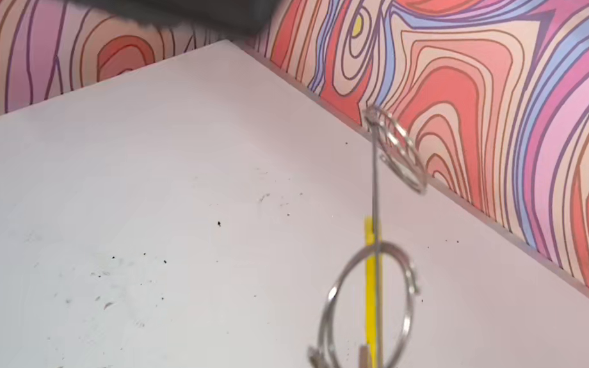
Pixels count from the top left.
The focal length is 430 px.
Which of the speckled white table at x=44, y=325 and the surface at x=93, y=198 is at the greater distance from the camera? the surface at x=93, y=198
What's the z-distance of the surface at x=139, y=257 from the camera? 49.8 cm
Compared with the surface at x=57, y=52, is the surface at x=522, y=100 closer to the camera? yes
What's the depth of the surface at x=525, y=239 in this frame? 59.6 cm
